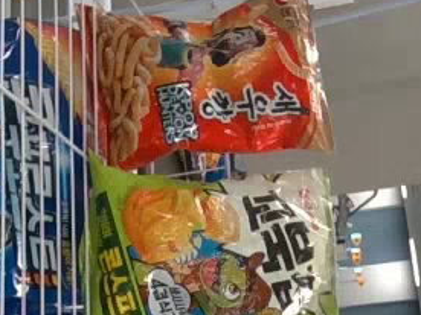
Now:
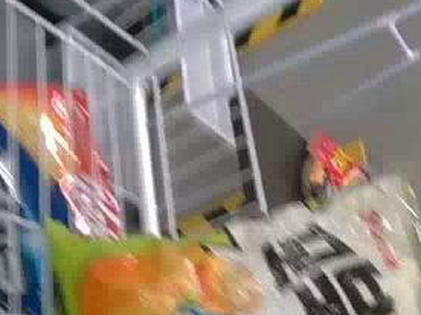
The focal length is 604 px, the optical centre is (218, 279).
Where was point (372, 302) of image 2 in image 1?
[304, 249]
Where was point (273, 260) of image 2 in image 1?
[250, 210]
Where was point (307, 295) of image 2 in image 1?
[268, 238]
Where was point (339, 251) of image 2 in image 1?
[287, 213]
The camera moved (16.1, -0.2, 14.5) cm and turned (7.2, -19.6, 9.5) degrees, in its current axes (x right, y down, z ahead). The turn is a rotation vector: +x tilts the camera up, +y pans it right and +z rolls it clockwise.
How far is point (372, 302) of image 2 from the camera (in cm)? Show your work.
In image 1: (304, 249)
Lens distortion: small
Corrected for the turn = (304, 249) rotated by (-7.2, 19.6, -9.5) degrees = (534, 292)
Disparity in x = 534 - 372 = 162 px
Pixels from centre = 534 - 218 = 316 px
Depth = (focal length * move right - pixels from centre * move ahead) / disparity = (604 * 16.1 - 316 * 14.5) / 162 = (9724.4 - 4582) / 162 = 5142.4 / 162 = 31.7 cm
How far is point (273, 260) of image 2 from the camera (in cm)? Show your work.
In image 1: (250, 210)
Lens distortion: small
Corrected for the turn = (250, 210) rotated by (-7.2, 19.6, -9.5) degrees = (461, 261)
Disparity in x = 461 - 273 = 188 px
Pixels from centre = 461 - 218 = 243 px
Depth = (focal length * move right - pixels from centre * move ahead) / disparity = (604 * 16.1 - 243 * 14.5) / 188 = (9724.4 - 3523.5) / 188 = 6200.9 / 188 = 33.0 cm
